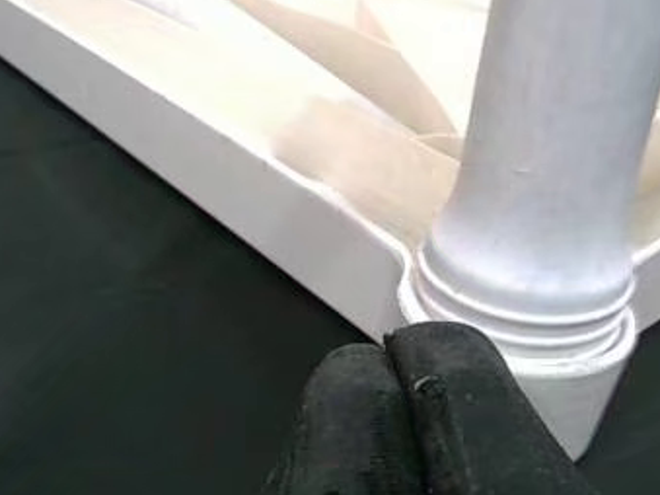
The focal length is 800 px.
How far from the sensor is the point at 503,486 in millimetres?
64

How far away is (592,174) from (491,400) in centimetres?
8.5

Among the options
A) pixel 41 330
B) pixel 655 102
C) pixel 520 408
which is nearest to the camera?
pixel 520 408

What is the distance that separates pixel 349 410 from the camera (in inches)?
2.89

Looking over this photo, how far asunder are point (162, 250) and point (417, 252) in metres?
0.099

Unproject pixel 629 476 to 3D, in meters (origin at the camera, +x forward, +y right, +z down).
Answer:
(0.178, 0.068, 0.052)

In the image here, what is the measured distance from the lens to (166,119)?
0.253 m

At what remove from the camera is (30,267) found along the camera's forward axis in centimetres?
23.5

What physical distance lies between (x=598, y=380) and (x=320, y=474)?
0.117m

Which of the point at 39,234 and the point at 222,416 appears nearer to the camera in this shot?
the point at 222,416

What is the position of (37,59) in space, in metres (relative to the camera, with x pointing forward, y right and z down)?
(0.327, -0.117, -0.075)

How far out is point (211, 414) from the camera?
18.9 centimetres

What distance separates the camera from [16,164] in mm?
287

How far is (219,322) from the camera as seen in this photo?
0.721 ft

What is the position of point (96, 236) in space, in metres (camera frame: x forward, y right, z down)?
(0.252, -0.073, -0.003)

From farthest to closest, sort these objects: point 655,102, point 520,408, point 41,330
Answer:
point 41,330, point 655,102, point 520,408

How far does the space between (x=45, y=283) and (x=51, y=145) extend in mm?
92

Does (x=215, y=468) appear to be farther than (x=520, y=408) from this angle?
Yes

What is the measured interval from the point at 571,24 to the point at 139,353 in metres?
0.132

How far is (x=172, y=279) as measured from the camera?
0.772 feet

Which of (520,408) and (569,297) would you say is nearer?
(520,408)

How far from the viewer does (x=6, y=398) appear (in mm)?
187

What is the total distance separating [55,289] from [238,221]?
0.182 ft
